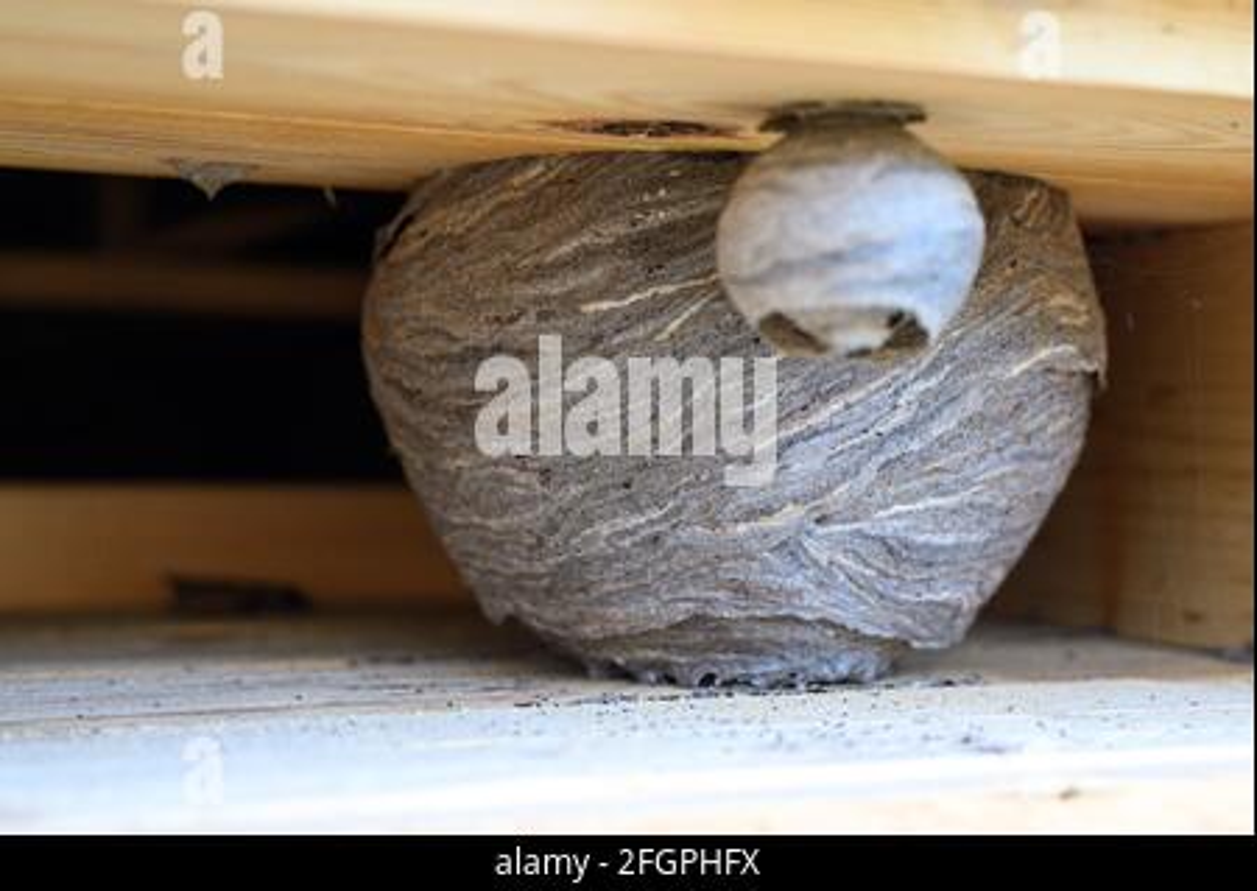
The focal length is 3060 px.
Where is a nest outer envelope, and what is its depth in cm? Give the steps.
Position in the image: (677, 529)
Opposite edges: (370, 356), (1062, 484)
Size in the image = sqrt((1062 - 370)^2 + (484 - 356)^2) = 704 px
Physical size: about 16.0 cm
Distance = focal length * physical size / size in the image = 3060 * 16.0 / 704 = 69.5 cm
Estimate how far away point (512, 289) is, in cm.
68.9
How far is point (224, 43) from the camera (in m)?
0.584
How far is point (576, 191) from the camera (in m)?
0.684
